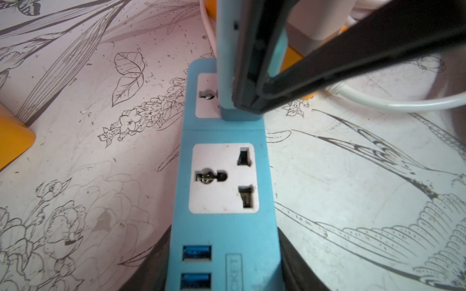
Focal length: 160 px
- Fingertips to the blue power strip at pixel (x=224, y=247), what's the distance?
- 2.7 cm
